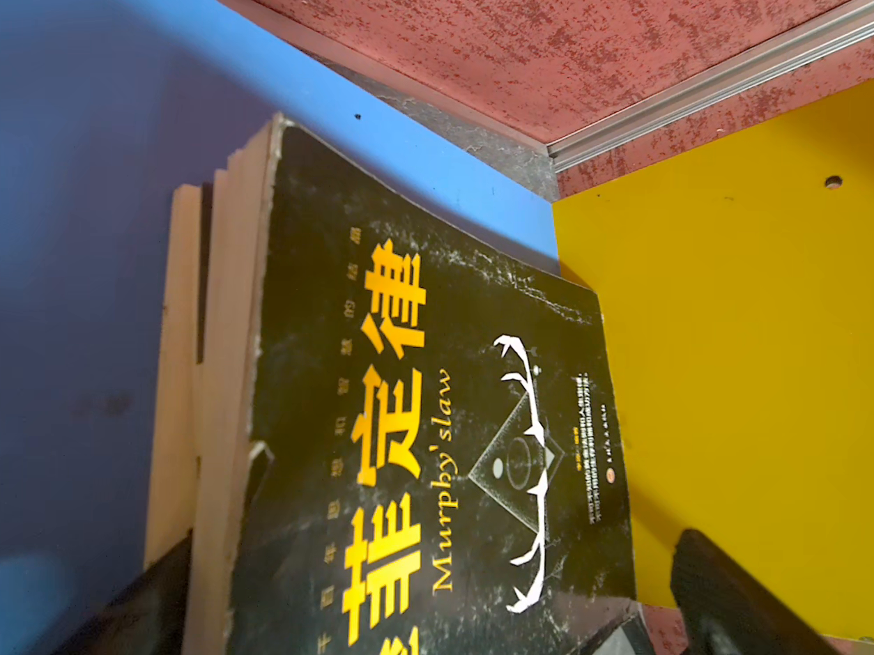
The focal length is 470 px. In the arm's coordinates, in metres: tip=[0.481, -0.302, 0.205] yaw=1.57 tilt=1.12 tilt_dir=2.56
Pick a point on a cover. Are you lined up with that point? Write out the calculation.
Cover: pixel (435, 568)
Going straight down, the gripper lands at: (393, 558)
Offset right in the image ~ 0.016 m
Offset up in the image ~ -0.004 m
Image right, in the arm's axes = (cos(yaw), sin(yaw)) = (cos(1.57), sin(1.57)) = (0.001, 1.000)
Image up, in the arm's axes = (-sin(yaw), cos(yaw)) = (-1.000, 0.001)
Move = offset right * image right + offset up * image up = 0.016 * (0.001, 1.000) + (-0.004) * (-1.000, 0.001) = (0.004, 0.016) m
Goal = tip + move = (0.481, -0.302) + (0.004, 0.016) = (0.485, -0.286) m
Length of the move = sqrt(0.004**2 + 0.016**2) = 0.016 m
Lined up (within 0.02 m)? 0.016 < 0.02, so yes
